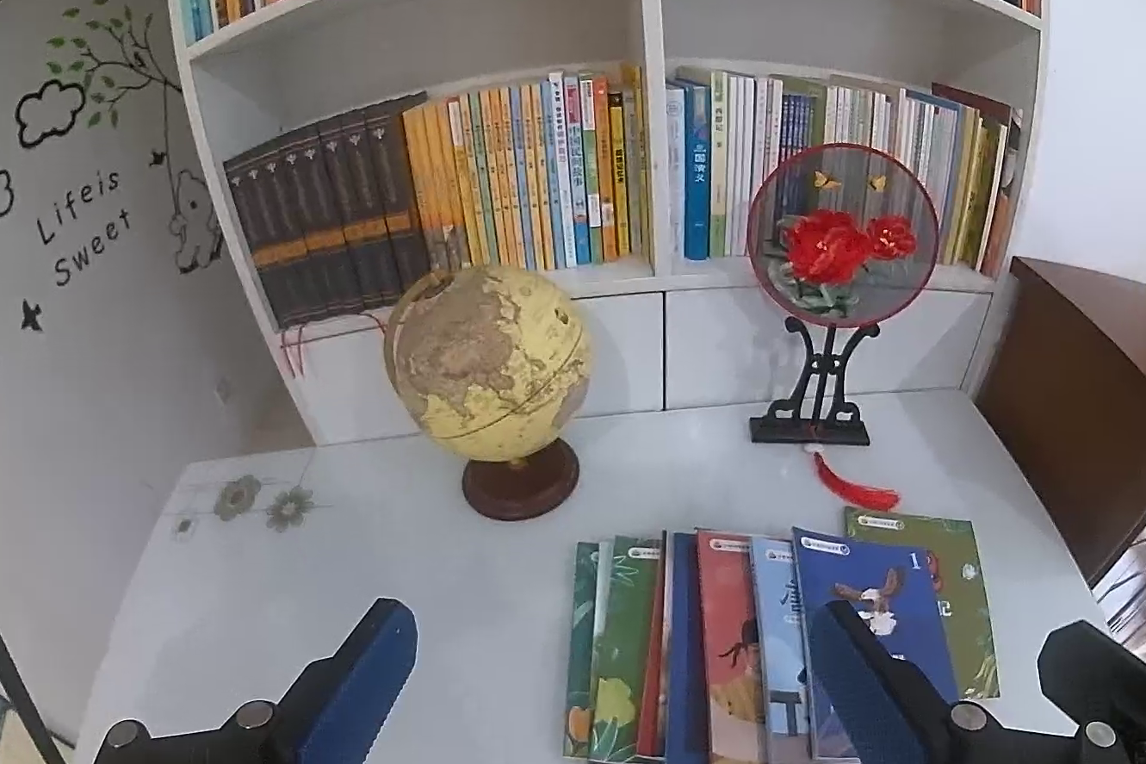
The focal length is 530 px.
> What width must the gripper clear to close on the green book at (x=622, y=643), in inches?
I'd estimate 1.8 in.
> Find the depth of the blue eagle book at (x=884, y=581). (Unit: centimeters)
Roughly 46.4 cm.
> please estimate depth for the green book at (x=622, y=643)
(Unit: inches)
17.4 in or so.
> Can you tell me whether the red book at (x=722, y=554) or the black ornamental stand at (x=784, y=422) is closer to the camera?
The red book is nearer the lens.
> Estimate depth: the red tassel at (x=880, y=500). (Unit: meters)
It's roughly 0.557 m from the lens.
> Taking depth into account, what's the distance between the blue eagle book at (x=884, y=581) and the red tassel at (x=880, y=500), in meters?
About 0.126 m.
